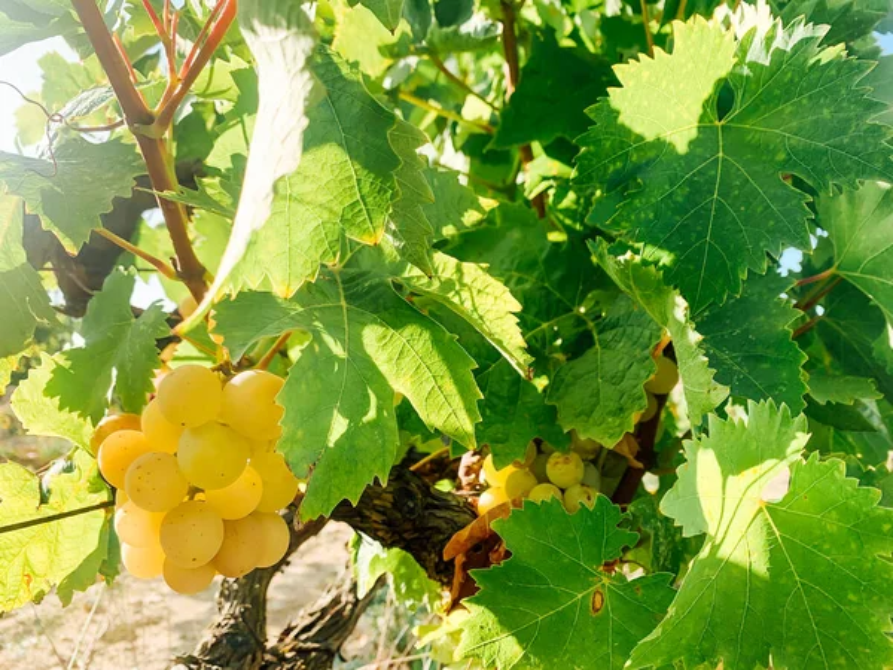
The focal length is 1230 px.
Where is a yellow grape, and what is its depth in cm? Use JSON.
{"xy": [213, 454], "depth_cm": 33.3}
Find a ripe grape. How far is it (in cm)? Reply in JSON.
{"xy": [253, 404], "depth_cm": 34.0}
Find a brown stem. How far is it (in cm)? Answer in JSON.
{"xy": [137, 252], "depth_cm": 37.6}
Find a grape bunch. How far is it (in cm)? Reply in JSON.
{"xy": [198, 478], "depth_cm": 33.5}
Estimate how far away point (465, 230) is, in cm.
43.0
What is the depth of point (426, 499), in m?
0.43
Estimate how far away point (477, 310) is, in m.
0.35
